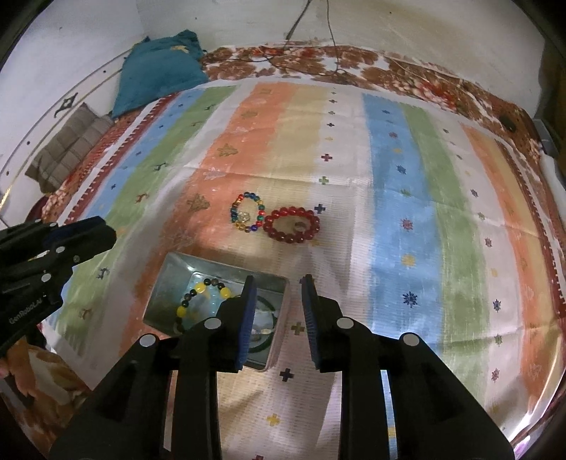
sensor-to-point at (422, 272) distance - 10.0 inches.
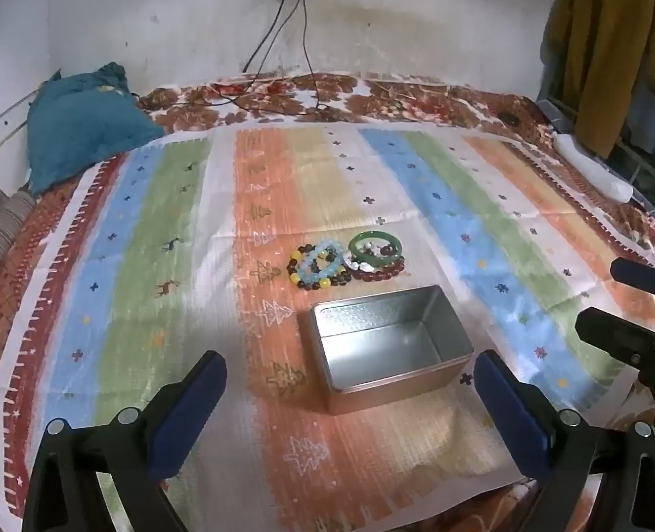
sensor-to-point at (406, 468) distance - 9.2 inches.
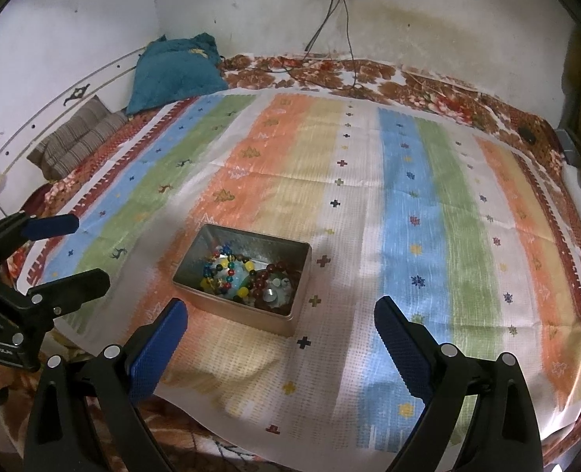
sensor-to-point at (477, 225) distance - 14.1 inches.
